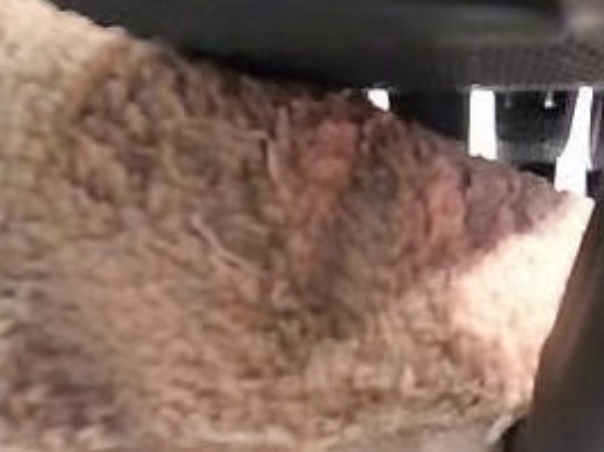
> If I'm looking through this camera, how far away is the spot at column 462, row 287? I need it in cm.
7.8 cm
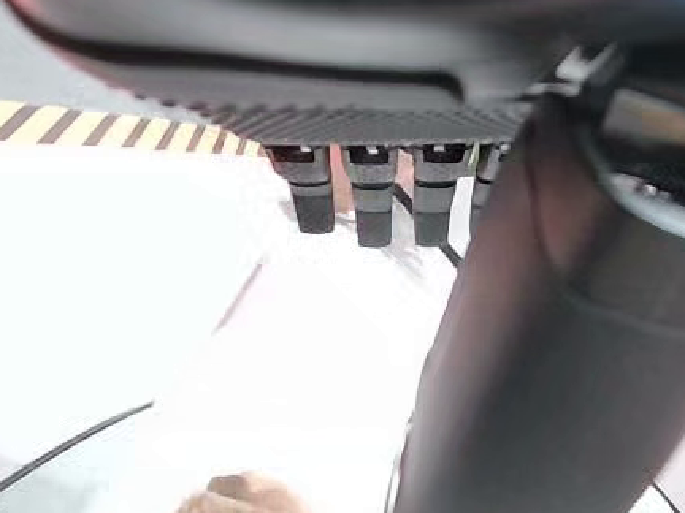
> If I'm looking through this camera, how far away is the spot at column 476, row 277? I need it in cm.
6.8 cm
